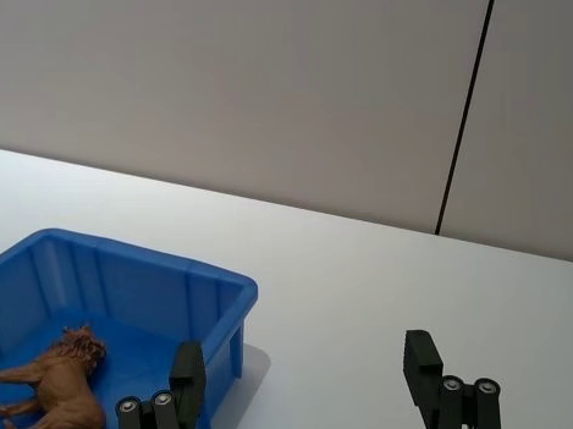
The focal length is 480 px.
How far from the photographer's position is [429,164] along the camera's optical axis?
0.49 metres

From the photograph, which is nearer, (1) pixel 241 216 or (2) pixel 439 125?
(2) pixel 439 125

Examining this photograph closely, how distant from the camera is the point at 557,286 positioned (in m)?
0.44

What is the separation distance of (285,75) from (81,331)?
1.034 ft

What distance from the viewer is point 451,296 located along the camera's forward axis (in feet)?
1.39

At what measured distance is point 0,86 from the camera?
2.018ft

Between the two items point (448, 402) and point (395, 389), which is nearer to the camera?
point (448, 402)

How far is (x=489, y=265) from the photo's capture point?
46.5cm

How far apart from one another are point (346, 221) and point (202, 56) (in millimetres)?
236

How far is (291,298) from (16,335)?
21.2cm

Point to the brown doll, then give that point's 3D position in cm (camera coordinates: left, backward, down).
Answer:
[55,394], at (13.9, -28.5, 10.8)

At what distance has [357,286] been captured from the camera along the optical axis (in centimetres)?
43.3

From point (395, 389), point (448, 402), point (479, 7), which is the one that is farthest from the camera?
point (479, 7)

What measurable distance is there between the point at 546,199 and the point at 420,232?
0.13m

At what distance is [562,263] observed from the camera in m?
0.47

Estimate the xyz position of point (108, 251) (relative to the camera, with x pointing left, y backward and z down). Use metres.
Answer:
(0.127, -0.343, 0.026)

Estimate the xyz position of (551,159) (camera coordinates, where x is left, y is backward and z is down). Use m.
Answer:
(-0.250, -0.450, -0.052)

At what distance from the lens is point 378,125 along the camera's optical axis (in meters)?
0.49
